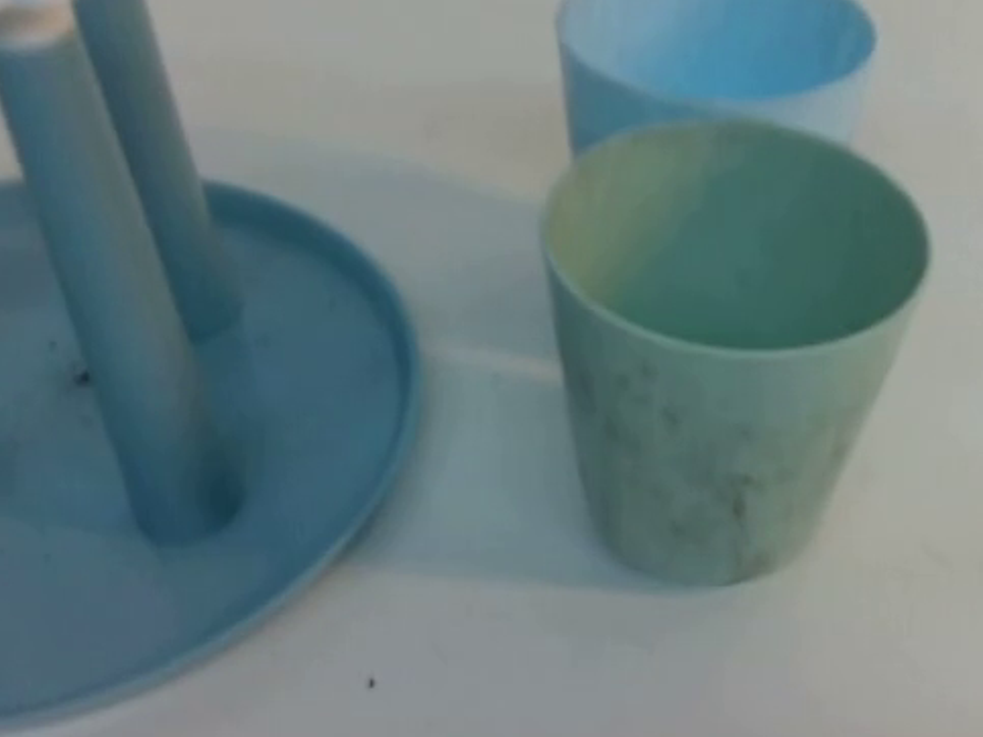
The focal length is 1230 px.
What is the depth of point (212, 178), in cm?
39.4
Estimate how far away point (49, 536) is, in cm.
28.8
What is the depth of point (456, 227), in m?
0.384
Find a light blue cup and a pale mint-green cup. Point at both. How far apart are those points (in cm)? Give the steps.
Light blue cup: at (668, 39), depth ≈ 32.3 cm
Pale mint-green cup: at (735, 259), depth ≈ 29.5 cm
Offset across the image ≈ 6.3 cm
Depth offset = 32.3 − 29.5 = 2.8 cm
Total distance = √(offset across the image² + depth offset²) = √(6.3² + 2.8²) = 6.9 cm
